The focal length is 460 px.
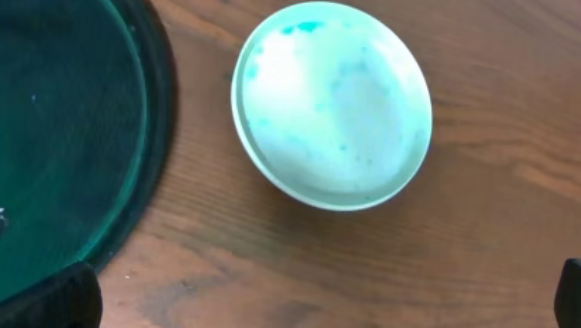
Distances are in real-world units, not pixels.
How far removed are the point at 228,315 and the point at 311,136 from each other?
6.15 inches

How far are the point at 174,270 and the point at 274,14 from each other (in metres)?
0.218

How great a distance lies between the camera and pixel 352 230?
1.299 feet

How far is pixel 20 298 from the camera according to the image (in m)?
0.080

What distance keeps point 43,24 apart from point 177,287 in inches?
8.78

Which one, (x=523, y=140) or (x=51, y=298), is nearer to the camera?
(x=51, y=298)

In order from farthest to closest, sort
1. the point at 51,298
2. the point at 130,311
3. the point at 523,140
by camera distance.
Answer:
1. the point at 523,140
2. the point at 130,311
3. the point at 51,298

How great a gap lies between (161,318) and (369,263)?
168 mm

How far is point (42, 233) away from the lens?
0.325 meters

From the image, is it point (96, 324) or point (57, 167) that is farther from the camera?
point (57, 167)

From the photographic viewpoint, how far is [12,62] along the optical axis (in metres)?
0.345

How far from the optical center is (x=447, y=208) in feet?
1.411

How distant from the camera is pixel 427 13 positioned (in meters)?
0.484

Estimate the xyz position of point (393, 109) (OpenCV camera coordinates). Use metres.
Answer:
(0.098, -0.052, 0.427)

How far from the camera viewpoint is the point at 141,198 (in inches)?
13.64

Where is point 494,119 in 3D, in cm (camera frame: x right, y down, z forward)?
(21.8, -4.8, 47.7)

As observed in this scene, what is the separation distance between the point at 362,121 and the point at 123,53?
0.209 m

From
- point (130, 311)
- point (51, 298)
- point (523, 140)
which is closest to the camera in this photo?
point (51, 298)

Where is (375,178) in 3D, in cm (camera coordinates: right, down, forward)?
(7.5, 1.3, 40.4)

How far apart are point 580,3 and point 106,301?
0.642 meters

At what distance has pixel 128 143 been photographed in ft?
1.166

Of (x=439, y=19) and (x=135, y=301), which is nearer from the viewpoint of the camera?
(x=135, y=301)

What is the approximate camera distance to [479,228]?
17.14 inches
